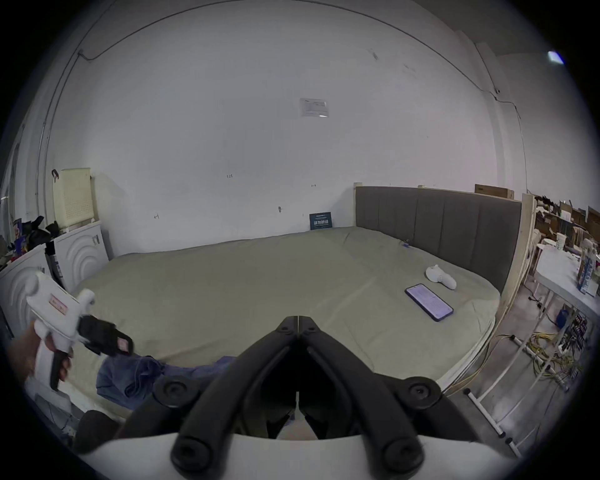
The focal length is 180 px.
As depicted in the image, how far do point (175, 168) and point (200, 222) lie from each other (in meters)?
0.46

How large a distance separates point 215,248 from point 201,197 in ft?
1.29

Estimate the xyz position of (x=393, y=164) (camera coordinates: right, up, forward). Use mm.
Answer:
(850, 693, 1386)

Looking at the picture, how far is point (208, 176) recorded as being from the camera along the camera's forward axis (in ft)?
3.62

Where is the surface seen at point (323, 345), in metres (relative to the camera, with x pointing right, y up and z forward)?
(0.011, -0.050, 0.075)

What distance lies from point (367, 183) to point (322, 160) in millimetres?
428

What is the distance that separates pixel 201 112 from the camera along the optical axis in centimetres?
95.3

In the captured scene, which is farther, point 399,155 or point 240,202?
point 399,155

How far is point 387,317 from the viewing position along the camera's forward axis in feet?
1.30

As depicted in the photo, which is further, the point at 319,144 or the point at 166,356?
the point at 319,144

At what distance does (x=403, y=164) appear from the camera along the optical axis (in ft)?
4.62

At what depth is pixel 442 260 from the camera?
0.56 m

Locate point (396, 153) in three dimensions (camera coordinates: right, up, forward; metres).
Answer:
(0.895, 0.808, 1.364)

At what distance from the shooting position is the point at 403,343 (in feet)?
1.01

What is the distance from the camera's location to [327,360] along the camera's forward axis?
6.4 cm

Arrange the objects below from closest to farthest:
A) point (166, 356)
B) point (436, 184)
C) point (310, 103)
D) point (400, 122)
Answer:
point (166, 356) → point (310, 103) → point (400, 122) → point (436, 184)

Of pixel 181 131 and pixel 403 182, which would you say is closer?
pixel 181 131

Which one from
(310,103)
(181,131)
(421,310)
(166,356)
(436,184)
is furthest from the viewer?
(436,184)

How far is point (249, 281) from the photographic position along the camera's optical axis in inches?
25.25

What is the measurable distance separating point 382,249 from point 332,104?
1.20 meters

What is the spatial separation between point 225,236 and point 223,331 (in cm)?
95.7

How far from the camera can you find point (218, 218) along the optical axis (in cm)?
119.4

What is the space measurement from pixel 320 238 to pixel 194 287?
2.485ft
